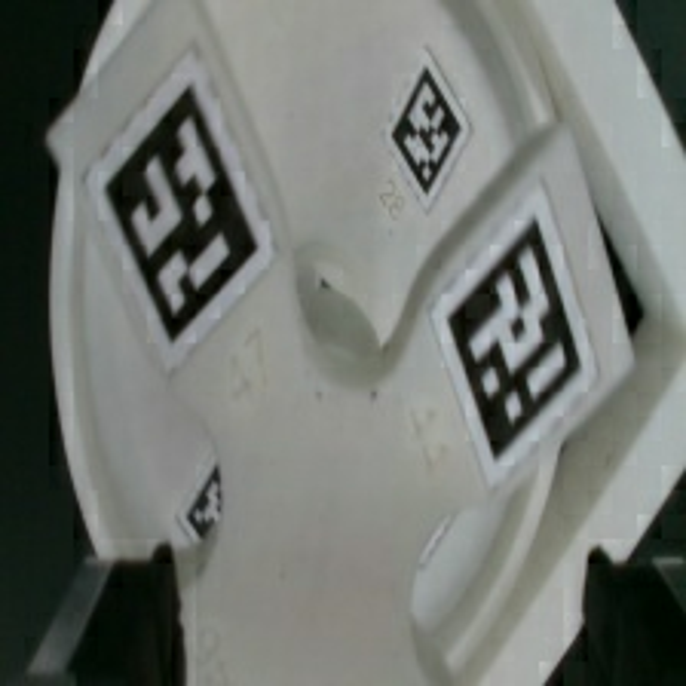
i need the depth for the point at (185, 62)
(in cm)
8.4 cm
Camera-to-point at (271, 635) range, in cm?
9.9 cm
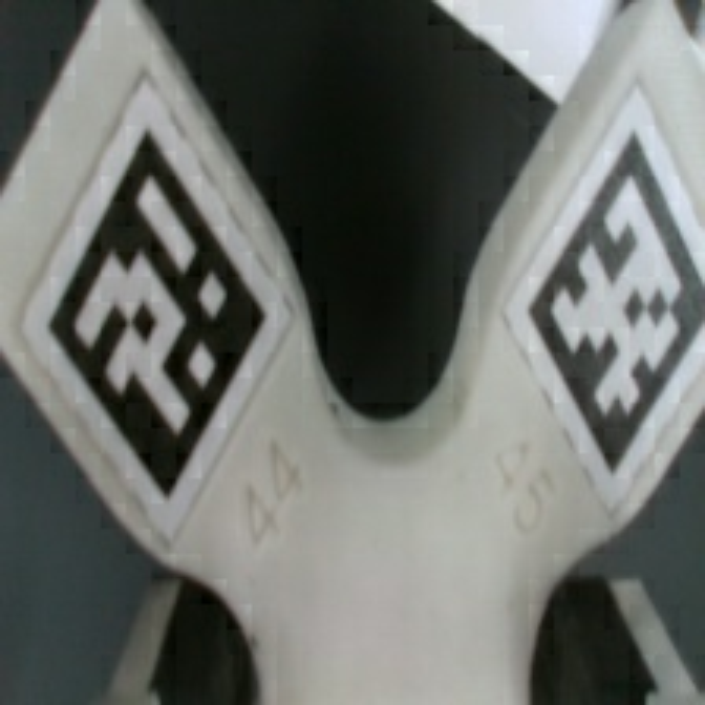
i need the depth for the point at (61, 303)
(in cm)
6.5 cm
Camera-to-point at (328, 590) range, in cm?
7.4 cm
